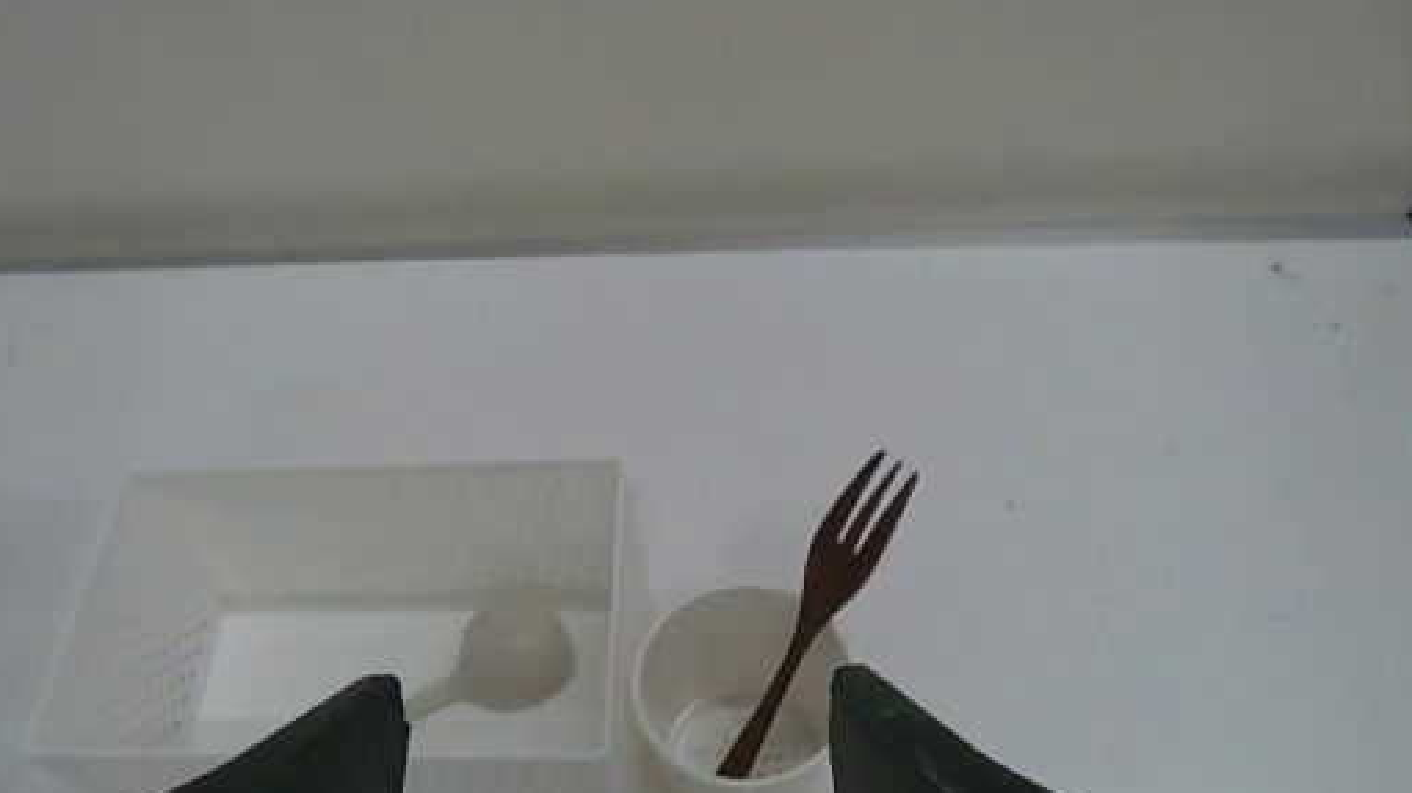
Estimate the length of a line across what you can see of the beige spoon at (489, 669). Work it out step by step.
Actual size ≈ 4.1 cm
Edges: (460, 647), (534, 705)
Apparent size = √((534 − 460)² + (705 − 647)²) = 94 px
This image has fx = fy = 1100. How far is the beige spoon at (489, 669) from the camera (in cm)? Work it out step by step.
Depth = focal length × actual size / apparent size = 1100 × 4.1 / 94 = 48.0 cm
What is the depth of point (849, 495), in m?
0.364
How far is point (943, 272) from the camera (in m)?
0.579
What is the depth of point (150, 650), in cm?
43.8
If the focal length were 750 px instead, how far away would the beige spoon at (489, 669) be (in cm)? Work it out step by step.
Depth = focal length × actual size / apparent size = 750 × 4.1 / 94 = 32.7 cm
